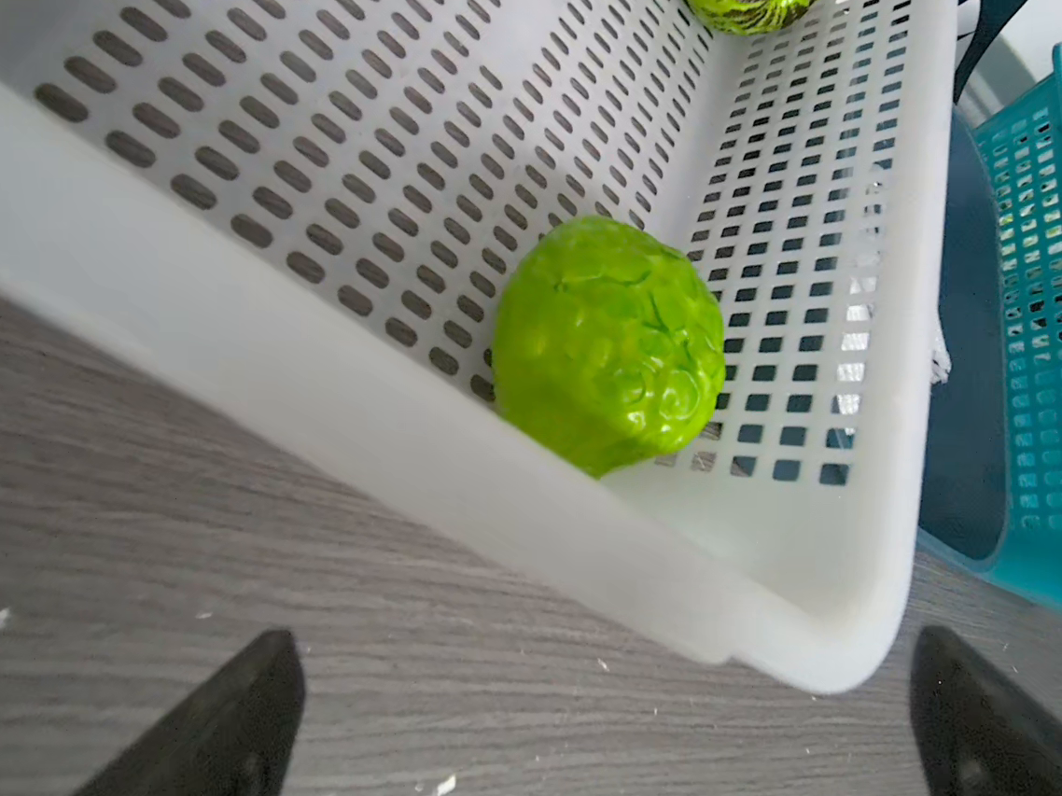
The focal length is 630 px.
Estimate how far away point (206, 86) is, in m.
0.171
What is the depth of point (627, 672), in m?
0.224
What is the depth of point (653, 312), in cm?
16.9
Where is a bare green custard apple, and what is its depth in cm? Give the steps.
Location: (610, 330)
Edge pixels: (508, 284), (711, 412)
Size in the image = sqrt((711 - 508)^2 + (412 - 284)^2) = 240 px
True size ≈ 6.6 cm
Distance = focal length * true size / size in the image = 630 * 6.6 / 240 = 17.3 cm
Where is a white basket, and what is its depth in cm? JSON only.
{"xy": [349, 32], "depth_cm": 20.1}
